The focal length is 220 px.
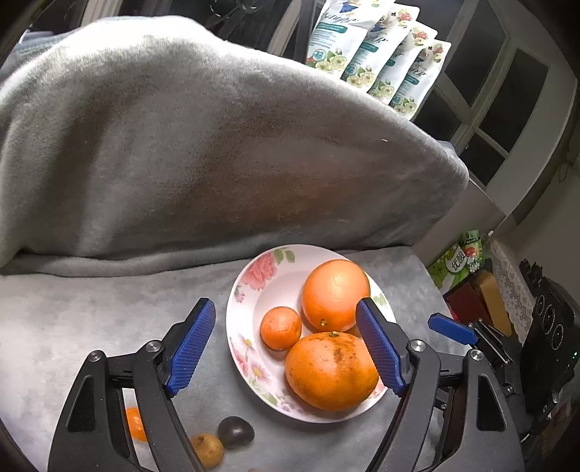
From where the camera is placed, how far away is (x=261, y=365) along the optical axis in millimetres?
154

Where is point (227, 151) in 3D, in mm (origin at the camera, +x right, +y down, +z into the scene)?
(-37, -57, 131)

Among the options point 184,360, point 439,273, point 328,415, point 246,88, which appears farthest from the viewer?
point 439,273

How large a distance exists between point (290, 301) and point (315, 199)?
10.1cm

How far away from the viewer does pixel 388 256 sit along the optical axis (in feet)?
1.100

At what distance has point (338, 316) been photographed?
17.1 centimetres

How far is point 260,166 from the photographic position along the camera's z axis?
152mm

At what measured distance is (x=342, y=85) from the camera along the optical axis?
135 millimetres

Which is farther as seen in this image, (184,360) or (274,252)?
(274,252)

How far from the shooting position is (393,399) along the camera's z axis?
0.174m

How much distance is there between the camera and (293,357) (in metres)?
0.141

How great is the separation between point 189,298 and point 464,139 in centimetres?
205.1

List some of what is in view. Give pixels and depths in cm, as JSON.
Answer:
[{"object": "small mandarin", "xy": [281, 328], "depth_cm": 16.5}, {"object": "floral plate", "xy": [246, 290], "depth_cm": 18.5}]

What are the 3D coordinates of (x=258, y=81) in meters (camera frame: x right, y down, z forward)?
(-0.016, -0.093, 0.106)

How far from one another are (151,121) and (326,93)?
11.6cm

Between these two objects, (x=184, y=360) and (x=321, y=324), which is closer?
(x=184, y=360)

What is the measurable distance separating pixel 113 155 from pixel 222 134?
7.7cm

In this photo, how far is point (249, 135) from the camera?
12.9cm
